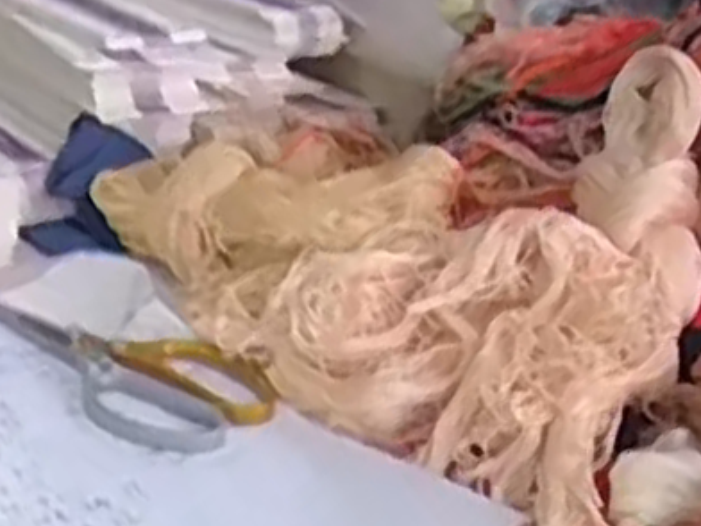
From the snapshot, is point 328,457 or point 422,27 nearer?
point 328,457

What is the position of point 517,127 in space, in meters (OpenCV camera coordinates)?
(0.113, -0.091, 0.854)

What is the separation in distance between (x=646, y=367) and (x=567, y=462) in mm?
79

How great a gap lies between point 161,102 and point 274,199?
0.166 metres

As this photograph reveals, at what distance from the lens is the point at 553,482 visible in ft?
1.991

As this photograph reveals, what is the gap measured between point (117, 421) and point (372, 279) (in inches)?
6.37

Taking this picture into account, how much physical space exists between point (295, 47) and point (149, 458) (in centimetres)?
43.4

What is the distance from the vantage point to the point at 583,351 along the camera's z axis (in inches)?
25.89

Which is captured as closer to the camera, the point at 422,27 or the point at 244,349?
the point at 244,349

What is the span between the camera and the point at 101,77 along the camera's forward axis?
89.8cm

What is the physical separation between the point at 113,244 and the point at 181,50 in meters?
0.150

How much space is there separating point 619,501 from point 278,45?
51.5cm

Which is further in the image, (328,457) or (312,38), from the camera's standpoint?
(312,38)

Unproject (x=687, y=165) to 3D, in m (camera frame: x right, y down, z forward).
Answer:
(0.203, -0.059, 0.755)

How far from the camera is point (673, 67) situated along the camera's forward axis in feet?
2.529

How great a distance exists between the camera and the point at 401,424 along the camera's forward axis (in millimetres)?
687

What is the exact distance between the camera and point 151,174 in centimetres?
89.9

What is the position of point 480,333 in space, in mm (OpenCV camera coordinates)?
(70, 38, 690)

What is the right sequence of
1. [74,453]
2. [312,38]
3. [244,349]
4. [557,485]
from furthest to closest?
[312,38] → [244,349] → [74,453] → [557,485]

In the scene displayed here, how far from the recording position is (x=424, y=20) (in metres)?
1.013

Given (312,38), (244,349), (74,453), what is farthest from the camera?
(312,38)

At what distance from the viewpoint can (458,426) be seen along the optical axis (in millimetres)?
660

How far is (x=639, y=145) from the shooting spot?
0.781m
